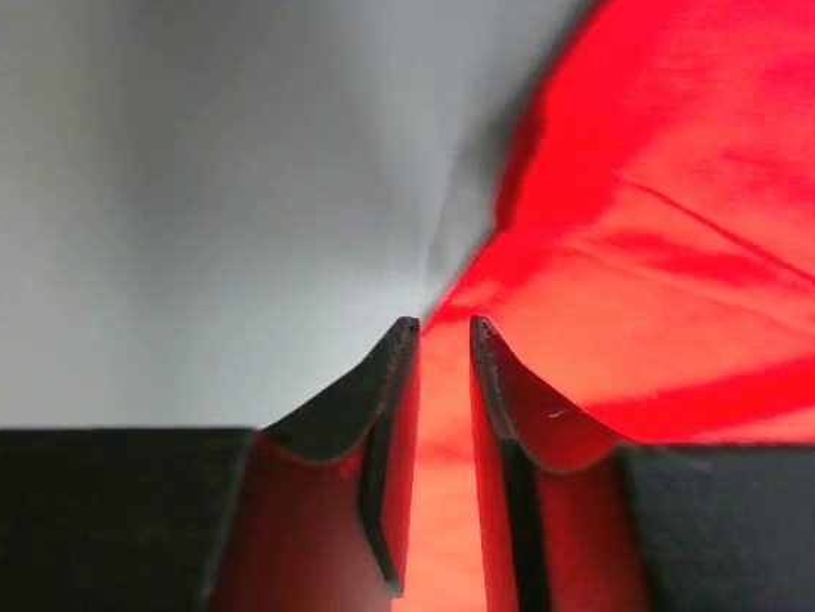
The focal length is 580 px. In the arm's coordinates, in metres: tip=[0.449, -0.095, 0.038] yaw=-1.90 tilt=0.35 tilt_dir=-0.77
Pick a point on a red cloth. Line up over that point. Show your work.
Red cloth: at (700, 198)
Going straight down, the gripper lands at: (436, 293)
Gap right in the picture ≈ 0.070 m
Gap up in the picture ≈ 0.026 m
Picture right, in the arm's axes = (cos(yaw), sin(yaw)) = (cos(-1.90), sin(-1.90)) = (-0.323, -0.946)
Picture up, in the arm's axes = (-sin(yaw), cos(yaw)) = (0.946, -0.323)
Move = gap right × picture right + gap up × picture up = 0.070 × (-0.323, -0.946) + 0.026 × (0.946, -0.323) = (0.002, -0.075) m
Goal = tip + move = (0.449, -0.095) + (0.002, -0.075) = (0.451, -0.170) m
Length of the move = √(0.002² + (-0.075)²) = 0.075 m
Lined up before moving (within 0.02 m)? 0.075 ≥ 0.02, so no
